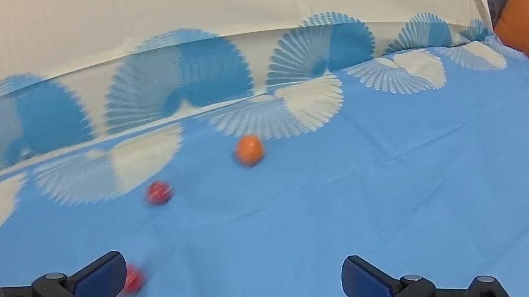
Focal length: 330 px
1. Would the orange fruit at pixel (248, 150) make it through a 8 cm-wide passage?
yes
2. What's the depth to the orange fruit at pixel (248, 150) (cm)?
45.4 cm
